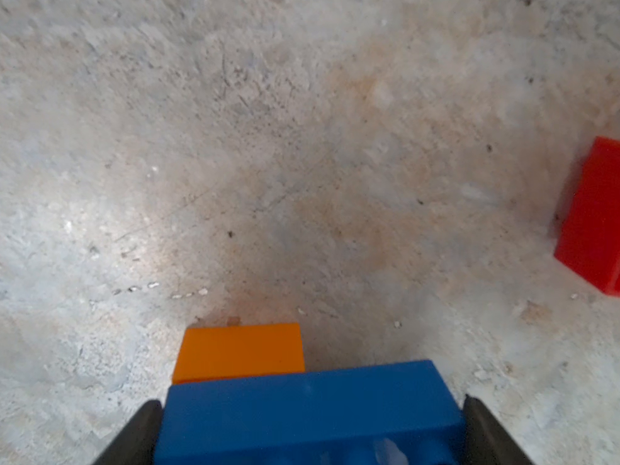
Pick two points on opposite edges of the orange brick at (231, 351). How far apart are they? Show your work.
Physical size ~ 2.9 cm
Opposite edges: (178, 356), (302, 345)
Size in the image = sqrt((302 - 178)**2 + (356 - 345)**2) = 124 px
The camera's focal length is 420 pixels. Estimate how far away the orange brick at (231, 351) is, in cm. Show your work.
Distance = focal length * physical size / size in the image = 420 * 2.9 / 124 = 9.8 cm
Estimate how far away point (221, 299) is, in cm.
10.7
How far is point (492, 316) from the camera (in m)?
0.113
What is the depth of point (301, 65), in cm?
9.4
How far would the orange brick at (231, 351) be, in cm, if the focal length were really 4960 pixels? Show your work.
Distance = focal length * physical size / size in the image = 4960 * 2.9 / 124 = 116.0 cm
